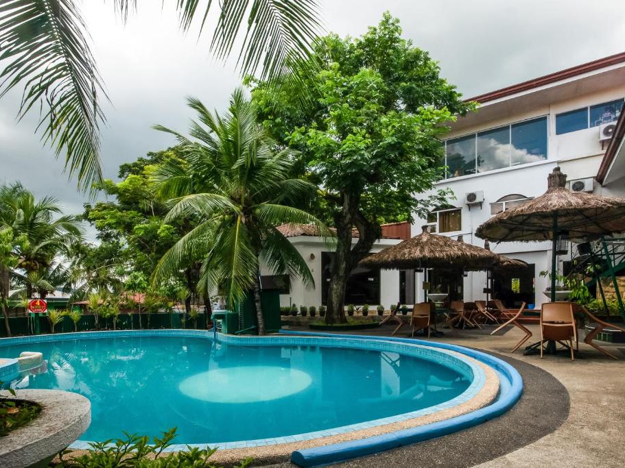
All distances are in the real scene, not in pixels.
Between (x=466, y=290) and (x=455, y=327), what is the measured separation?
554 centimetres

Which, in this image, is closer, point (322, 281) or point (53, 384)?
point (53, 384)

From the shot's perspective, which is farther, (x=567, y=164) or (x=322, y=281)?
(x=322, y=281)

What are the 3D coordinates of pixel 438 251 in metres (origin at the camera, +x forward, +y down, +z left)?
(11.51, 0.47, -3.34)

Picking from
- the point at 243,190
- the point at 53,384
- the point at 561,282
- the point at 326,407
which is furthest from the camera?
the point at 561,282

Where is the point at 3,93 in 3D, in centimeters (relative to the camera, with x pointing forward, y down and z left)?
(236, -75, 164)

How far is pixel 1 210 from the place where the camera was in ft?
54.6

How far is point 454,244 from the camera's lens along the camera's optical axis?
1210 centimetres

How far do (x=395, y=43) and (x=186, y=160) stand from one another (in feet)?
23.8

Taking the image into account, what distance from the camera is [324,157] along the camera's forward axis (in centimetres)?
1171

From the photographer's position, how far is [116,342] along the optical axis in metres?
13.5

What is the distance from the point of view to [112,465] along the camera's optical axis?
2304mm

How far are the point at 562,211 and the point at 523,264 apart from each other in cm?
849

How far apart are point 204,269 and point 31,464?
32.1ft

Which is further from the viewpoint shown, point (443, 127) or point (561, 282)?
point (561, 282)

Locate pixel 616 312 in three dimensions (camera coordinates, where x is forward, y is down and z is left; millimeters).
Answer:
(10153, 1851, -7200)

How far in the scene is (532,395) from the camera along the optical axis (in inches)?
182

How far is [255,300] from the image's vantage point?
12215 millimetres

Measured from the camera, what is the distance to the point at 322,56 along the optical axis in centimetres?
335

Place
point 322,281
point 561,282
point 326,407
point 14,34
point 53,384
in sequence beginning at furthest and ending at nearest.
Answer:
1. point 322,281
2. point 561,282
3. point 53,384
4. point 326,407
5. point 14,34

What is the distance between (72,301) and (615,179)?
2031 cm

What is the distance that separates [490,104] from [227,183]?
1091cm

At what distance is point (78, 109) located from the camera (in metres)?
2.72
